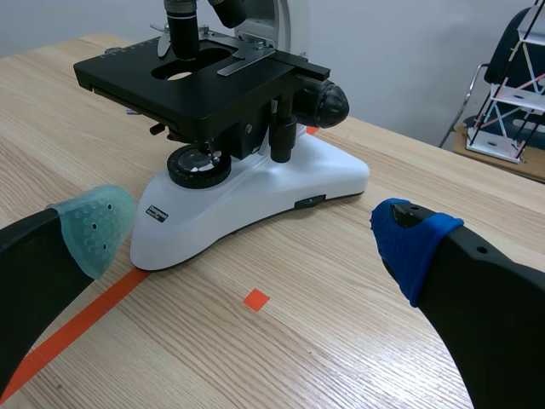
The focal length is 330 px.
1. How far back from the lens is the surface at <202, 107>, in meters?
0.225
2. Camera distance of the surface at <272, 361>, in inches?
11.4
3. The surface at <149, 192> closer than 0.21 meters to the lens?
no
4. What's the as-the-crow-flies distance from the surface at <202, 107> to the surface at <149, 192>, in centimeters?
15.8
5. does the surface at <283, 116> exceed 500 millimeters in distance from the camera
no
